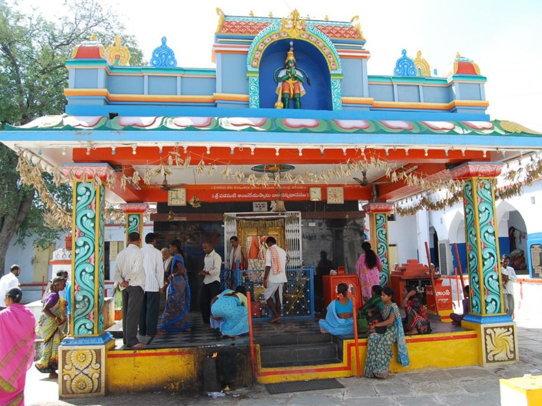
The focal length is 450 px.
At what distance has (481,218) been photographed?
281 inches

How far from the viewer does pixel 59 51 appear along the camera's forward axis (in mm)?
19187

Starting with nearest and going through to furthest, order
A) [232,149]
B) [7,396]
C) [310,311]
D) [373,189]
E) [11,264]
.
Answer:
1. [7,396]
2. [232,149]
3. [310,311]
4. [373,189]
5. [11,264]

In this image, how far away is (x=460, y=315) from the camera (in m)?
7.75

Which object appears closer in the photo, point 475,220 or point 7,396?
point 7,396

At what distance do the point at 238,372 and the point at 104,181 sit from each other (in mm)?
3305

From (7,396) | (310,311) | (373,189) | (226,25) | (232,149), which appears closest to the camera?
(7,396)

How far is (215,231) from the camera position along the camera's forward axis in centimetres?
1065

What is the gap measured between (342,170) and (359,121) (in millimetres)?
852

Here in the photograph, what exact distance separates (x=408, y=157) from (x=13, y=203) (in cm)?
1658

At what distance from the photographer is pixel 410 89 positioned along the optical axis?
320 inches

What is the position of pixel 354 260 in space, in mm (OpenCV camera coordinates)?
(2017, 1379, 10907)

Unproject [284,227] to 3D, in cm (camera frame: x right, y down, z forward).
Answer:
(33, 60, 1082)

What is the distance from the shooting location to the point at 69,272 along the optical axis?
36.8 ft

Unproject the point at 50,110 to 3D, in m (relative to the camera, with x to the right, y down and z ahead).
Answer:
(-8.77, -3.69, 18.15)

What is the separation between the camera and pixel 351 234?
11.0m

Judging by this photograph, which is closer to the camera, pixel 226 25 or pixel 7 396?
pixel 7 396

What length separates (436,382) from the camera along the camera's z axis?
6.17m

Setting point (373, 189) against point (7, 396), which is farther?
point (373, 189)

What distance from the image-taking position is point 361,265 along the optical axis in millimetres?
9285

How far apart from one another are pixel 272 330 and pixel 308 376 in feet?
4.85

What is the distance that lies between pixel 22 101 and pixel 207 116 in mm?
13878

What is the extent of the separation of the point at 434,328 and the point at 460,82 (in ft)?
14.2
